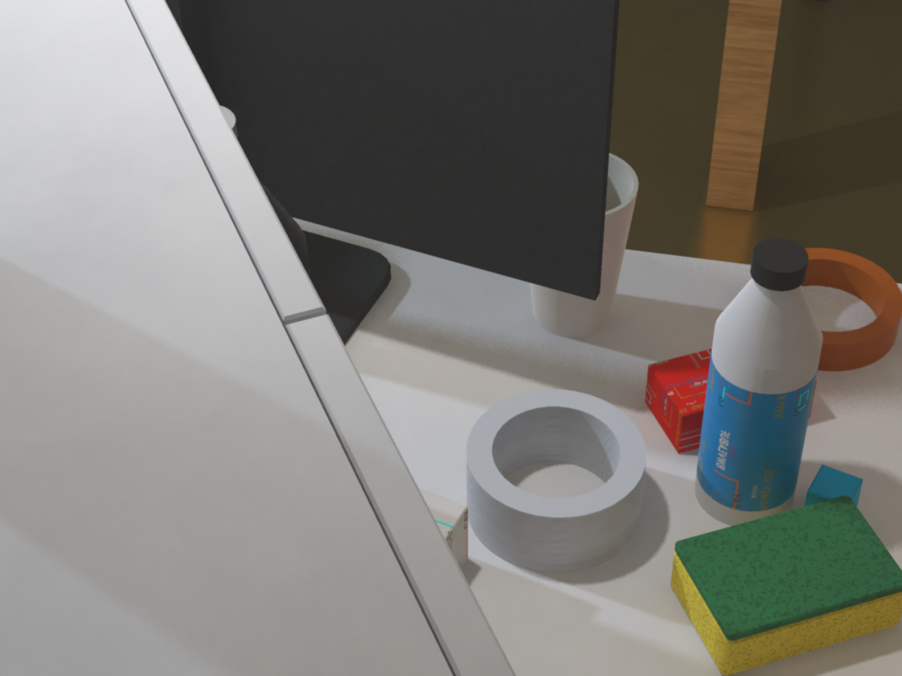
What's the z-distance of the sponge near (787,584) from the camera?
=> Its depth is about 37.6 inches.
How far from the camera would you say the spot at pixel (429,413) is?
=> The depth is 43.8 inches.
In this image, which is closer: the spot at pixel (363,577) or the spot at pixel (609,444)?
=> The spot at pixel (363,577), it seems.
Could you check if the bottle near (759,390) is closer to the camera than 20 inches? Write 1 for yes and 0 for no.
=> 0
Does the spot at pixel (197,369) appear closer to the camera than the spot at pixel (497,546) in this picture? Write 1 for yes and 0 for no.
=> 1
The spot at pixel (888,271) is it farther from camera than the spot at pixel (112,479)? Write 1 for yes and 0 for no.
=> 1
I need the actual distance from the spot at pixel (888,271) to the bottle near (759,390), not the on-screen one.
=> Estimated: 63.8 inches.
